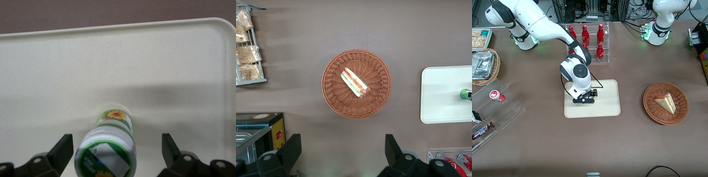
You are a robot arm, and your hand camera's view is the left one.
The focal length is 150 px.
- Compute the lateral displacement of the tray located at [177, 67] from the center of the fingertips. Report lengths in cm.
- It's 7.6 cm to the right.
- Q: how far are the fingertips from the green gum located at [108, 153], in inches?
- About 1.2 in from the green gum located at [108, 153].
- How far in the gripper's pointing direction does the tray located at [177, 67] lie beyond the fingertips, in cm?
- Around 5.8 cm forward.
